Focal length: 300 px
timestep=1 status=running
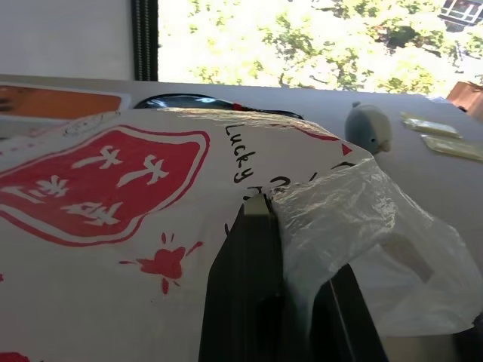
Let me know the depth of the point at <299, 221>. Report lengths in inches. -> about 2.9 inches
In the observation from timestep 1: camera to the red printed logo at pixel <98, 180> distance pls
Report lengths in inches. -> about 5.4 inches
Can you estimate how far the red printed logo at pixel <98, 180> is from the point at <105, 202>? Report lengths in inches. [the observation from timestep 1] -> about 0.4 inches
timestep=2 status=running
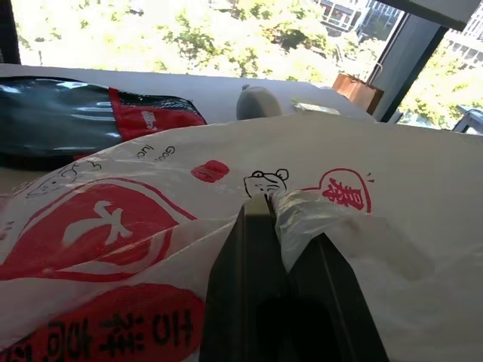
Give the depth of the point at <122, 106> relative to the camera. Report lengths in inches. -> about 15.8 inches
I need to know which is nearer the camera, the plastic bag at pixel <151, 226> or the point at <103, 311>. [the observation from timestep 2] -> the point at <103, 311>
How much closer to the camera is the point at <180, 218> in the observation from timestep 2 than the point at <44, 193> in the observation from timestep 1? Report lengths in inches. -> 0.9 inches
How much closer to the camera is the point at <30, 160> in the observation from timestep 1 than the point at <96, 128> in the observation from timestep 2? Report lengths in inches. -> 7.9 inches
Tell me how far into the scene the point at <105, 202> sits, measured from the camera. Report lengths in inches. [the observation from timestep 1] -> about 5.3 inches
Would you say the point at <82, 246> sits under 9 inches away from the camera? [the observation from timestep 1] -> yes
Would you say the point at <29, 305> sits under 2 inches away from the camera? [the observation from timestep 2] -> no
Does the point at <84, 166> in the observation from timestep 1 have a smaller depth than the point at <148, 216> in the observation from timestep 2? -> no
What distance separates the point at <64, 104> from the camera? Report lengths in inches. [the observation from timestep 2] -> about 14.4 inches
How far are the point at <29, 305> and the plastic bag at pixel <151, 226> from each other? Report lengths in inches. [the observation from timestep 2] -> about 1.7 inches
